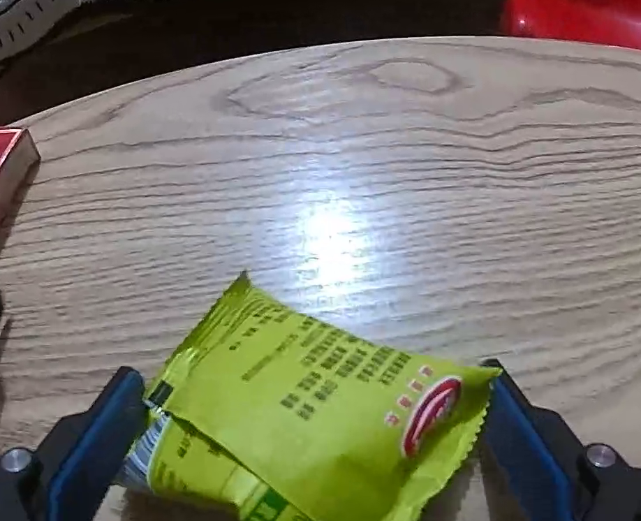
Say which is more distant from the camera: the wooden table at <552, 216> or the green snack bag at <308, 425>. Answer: the wooden table
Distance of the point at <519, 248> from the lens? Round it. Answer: about 14 cm
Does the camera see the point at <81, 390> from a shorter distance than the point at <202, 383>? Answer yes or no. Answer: no
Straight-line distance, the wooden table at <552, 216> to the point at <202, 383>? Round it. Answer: about 13 cm
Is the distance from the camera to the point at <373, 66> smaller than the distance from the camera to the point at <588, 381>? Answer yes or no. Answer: no
